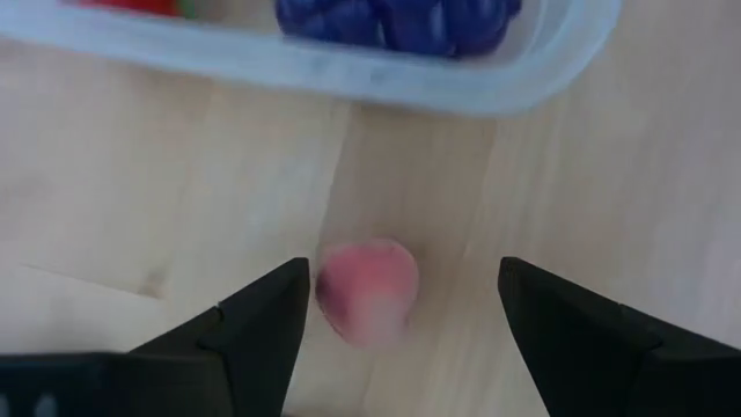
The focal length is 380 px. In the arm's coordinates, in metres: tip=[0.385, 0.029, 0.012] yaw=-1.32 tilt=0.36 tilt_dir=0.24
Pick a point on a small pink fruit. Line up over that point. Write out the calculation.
Small pink fruit: pixel (367, 291)
Going straight down, the gripper lands at: (407, 275)
Offset right in the image ≈ -0.011 m
Offset up in the image ≈ -0.004 m
Image right, in the arm's axes = (cos(yaw), sin(yaw)) = (cos(-1.32), sin(-1.32)) = (0.248, -0.969)
Image up, in the arm's axes = (-sin(yaw), cos(yaw)) = (0.969, 0.248)
Move = offset right × image right + offset up × image up = -0.011 × (0.248, -0.969) + (-0.004) × (0.969, 0.248) = (-0.007, 0.010) m
Target = tip + move = (0.385, 0.029) + (-0.007, 0.010) = (0.378, 0.039) m
Distance to move = √((-0.007)² + 0.010²) = 0.012 m
Lined up before moving (within 0.02 m)? 0.012 < 0.02, so yes
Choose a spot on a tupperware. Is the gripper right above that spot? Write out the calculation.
Tupperware: pixel (346, 71)
Going straight down, the gripper lands at: (407, 275)
Offset right in the image ≈ -0.014 m
Offset up in the image ≈ 0.046 m
Image right, in the arm's axes = (cos(yaw), sin(yaw)) = (cos(-1.32), sin(-1.32)) = (0.248, -0.969)
Image up, in the arm's axes = (-sin(yaw), cos(yaw)) = (0.969, 0.248)
Move = offset right × image right + offset up × image up = -0.014 × (0.248, -0.969) + 0.046 × (0.969, 0.248) = (0.041, 0.025) m
Target = tip + move = (0.385, 0.029) + (0.041, 0.025) = (0.426, 0.054) m
Distance to move = √(0.041² + 0.025²) = 0.048 m
Lined up (within 0.02 m)? 0.048 ≥ 0.02, so no
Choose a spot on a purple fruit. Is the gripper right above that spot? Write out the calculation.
Purple fruit: pixel (398, 21)
Going straight down, the gripper lands at: (407, 275)
Offset right in the image ≈ -0.004 m
Offset up in the image ≈ 0.061 m
Image right, in the arm's axes = (cos(yaw), sin(yaw)) = (cos(-1.32), sin(-1.32)) = (0.248, -0.969)
Image up, in the arm's axes = (-sin(yaw), cos(yaw)) = (0.969, 0.248)
Move = offset right × image right + offset up × image up = -0.004 × (0.248, -0.969) + 0.061 × (0.969, 0.248) = (0.058, 0.019) m
Target = tip + move = (0.385, 0.029) + (0.058, 0.019) = (0.443, 0.048) m
Distance to move = √(0.058² + 0.019²) = 0.061 m
Lined up (within 0.02 m)? 0.061 ≥ 0.02, so no
